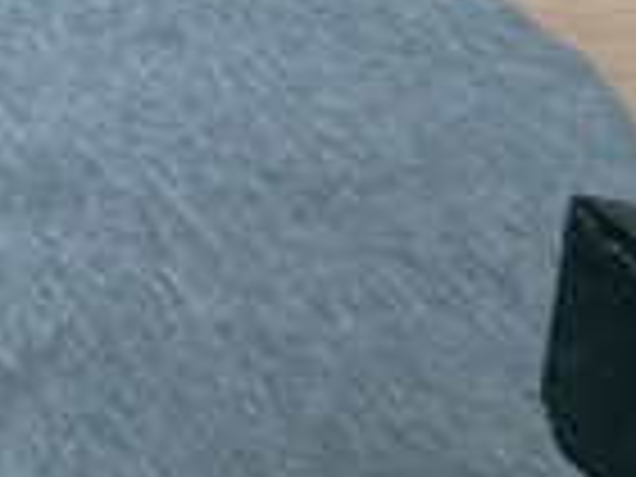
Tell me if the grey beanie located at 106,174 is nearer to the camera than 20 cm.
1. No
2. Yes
2.
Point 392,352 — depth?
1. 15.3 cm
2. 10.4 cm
1.
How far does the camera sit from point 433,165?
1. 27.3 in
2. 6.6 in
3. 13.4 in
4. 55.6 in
2.
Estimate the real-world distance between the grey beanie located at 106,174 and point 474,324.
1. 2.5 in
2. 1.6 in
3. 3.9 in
1.
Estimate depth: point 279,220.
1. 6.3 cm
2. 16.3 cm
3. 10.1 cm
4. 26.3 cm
2.
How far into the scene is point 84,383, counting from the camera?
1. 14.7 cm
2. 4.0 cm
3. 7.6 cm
1.
